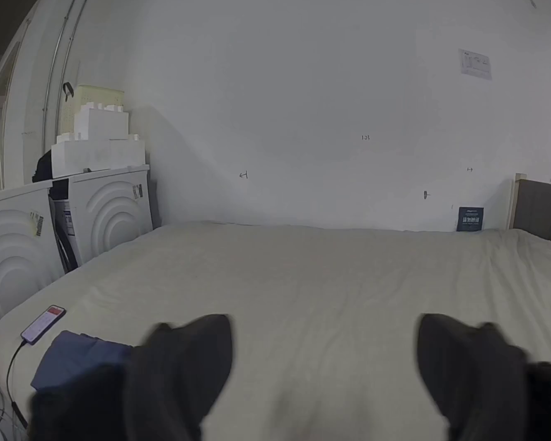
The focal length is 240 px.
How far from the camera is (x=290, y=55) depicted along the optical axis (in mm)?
1064

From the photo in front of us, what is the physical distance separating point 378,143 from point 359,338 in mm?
980

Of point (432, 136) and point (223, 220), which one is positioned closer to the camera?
point (432, 136)

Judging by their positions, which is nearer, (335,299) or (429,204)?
(335,299)

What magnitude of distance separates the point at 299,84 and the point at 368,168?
574 millimetres

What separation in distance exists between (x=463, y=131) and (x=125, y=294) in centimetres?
161.4

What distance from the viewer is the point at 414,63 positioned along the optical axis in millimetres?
903

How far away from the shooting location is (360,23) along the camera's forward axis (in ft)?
3.01

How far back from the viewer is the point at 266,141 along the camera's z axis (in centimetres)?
120.9

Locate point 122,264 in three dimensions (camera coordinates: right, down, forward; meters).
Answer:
(-0.573, 0.159, 0.765)

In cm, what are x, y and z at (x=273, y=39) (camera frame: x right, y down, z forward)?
(-6.0, -99.1, 106.0)

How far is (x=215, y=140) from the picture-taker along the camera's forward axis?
127.9 cm

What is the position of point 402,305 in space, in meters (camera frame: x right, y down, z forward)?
(0.287, 0.203, 0.472)

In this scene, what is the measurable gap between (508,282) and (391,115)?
0.94 meters

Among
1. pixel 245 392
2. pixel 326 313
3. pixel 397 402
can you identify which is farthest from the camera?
pixel 326 313

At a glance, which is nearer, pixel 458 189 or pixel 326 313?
pixel 326 313

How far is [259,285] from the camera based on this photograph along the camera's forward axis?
0.63 metres

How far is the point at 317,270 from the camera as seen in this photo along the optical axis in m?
0.70

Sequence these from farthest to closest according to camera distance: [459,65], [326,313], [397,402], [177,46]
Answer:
[177,46]
[459,65]
[326,313]
[397,402]

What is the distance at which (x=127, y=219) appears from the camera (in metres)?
1.16

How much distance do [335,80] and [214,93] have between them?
0.68m

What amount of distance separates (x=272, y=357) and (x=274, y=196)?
3.152 feet

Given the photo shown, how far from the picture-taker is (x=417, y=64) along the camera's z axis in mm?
901
